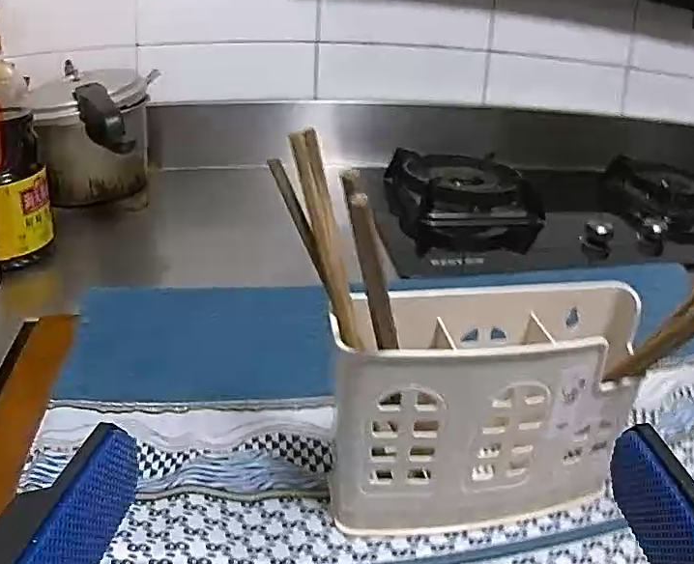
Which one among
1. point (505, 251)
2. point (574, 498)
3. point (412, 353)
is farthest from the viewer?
point (505, 251)

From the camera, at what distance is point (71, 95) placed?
2.570ft

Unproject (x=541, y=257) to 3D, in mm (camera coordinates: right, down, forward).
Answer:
(265, -33, 783)

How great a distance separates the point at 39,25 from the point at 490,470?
1.02 m

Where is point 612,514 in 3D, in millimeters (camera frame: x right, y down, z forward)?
(180, 162, 360)

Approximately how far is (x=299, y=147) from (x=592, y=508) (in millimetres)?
305

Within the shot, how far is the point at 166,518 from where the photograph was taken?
351mm

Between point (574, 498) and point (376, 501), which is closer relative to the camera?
point (376, 501)

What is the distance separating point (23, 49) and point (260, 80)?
17.86 inches

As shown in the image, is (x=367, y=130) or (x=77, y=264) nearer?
(x=77, y=264)

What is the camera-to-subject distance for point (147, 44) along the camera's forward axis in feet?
3.13

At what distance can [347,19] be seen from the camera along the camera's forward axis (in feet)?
3.24

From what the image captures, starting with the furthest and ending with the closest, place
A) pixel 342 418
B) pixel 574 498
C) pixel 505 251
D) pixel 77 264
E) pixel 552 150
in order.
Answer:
pixel 552 150 > pixel 505 251 > pixel 77 264 > pixel 574 498 > pixel 342 418

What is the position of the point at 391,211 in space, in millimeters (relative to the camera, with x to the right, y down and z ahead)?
(68, -108, 898)

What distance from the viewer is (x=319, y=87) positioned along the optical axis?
1.04 meters

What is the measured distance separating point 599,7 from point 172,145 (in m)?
0.87

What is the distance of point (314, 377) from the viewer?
49.8cm

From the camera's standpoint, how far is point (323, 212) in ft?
1.00

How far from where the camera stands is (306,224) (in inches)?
12.36

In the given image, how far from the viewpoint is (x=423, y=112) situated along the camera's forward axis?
1.07m

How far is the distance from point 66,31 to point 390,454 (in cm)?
95.7

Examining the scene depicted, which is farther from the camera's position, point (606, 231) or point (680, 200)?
point (680, 200)

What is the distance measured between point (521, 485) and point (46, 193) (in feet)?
2.14
